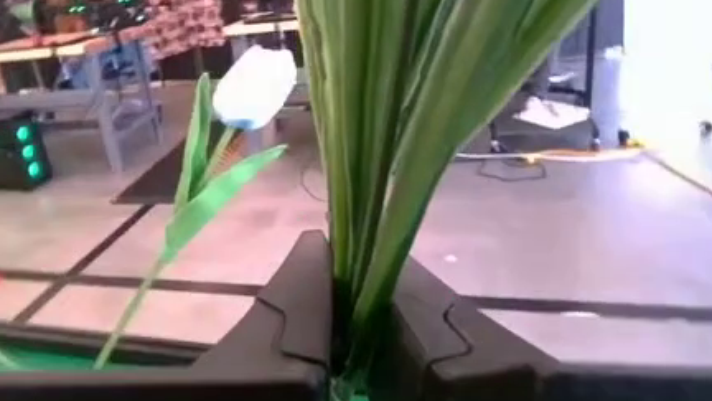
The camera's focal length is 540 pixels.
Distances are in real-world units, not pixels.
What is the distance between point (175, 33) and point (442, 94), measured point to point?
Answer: 13.8 feet
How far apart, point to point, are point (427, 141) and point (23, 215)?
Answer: 11.2 feet
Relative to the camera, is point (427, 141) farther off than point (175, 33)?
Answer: no
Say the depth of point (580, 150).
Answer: 8.9 feet
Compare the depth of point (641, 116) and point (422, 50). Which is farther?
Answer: point (641, 116)
